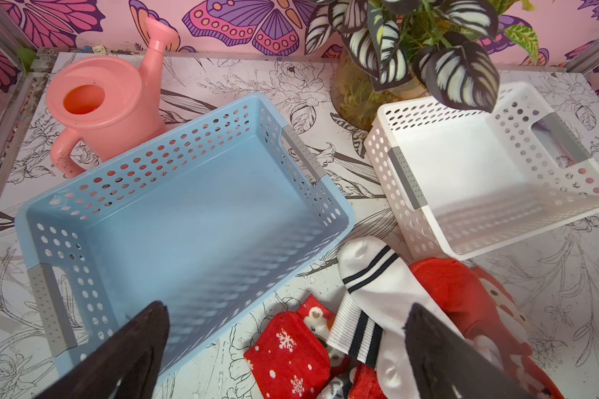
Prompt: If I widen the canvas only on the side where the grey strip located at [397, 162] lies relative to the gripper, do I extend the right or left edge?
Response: right

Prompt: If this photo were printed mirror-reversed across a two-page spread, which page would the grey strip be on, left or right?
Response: left

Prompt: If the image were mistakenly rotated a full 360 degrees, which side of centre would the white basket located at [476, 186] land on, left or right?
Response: right

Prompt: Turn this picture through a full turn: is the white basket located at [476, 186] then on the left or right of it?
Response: right

